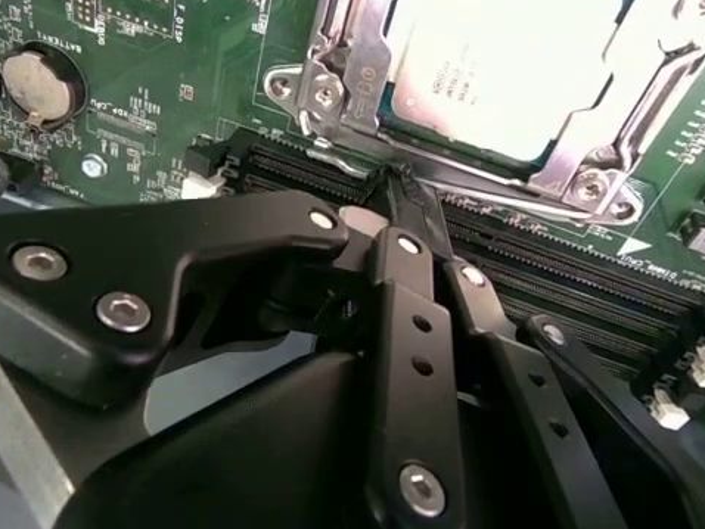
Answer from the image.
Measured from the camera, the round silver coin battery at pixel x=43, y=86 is 16.0 centimetres away.
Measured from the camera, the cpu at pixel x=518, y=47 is 12.5 centimetres away.
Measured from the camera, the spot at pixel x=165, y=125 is 16.7 centimetres away.
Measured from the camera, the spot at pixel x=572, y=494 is 7.5 centimetres away.
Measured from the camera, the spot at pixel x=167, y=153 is 17.3 centimetres away.
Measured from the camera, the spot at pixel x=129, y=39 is 15.3 centimetres away.
